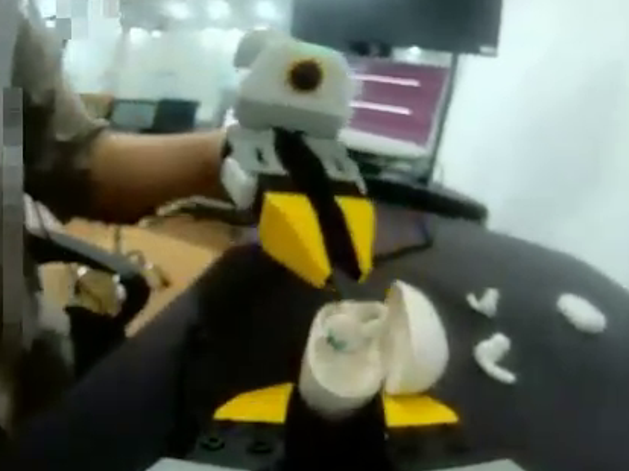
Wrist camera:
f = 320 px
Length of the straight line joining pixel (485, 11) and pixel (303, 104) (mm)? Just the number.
605
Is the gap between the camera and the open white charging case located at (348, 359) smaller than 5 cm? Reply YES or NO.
NO
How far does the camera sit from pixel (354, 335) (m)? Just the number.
0.11
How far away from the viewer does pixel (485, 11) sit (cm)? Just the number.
49
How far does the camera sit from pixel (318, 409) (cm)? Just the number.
10
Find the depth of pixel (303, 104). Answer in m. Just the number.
0.21
